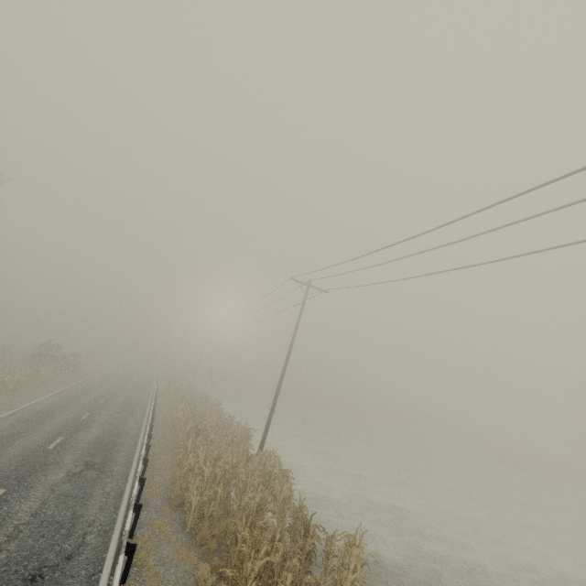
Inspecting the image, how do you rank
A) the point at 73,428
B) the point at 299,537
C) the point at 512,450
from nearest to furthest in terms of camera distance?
the point at 299,537 < the point at 73,428 < the point at 512,450

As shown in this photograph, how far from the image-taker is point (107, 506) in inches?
390

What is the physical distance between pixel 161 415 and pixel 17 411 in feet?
32.4

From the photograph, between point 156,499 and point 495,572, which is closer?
point 156,499

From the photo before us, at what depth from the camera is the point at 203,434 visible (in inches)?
667

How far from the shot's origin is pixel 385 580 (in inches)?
400

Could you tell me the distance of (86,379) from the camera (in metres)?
33.6

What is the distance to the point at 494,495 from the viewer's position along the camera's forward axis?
2644 cm

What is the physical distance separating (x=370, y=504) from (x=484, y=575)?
6.15 m

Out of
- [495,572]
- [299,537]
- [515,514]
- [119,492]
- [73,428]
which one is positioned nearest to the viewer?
[299,537]

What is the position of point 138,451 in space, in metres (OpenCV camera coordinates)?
(-8.15, 8.40, 15.48)

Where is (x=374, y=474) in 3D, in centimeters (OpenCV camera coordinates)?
(679, 1505, 2427)

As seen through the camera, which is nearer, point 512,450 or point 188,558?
point 188,558

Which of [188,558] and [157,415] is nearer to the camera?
[188,558]

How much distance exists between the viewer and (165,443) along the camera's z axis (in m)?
18.0

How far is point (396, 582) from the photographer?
1014 centimetres

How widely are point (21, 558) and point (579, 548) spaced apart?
28.3 meters
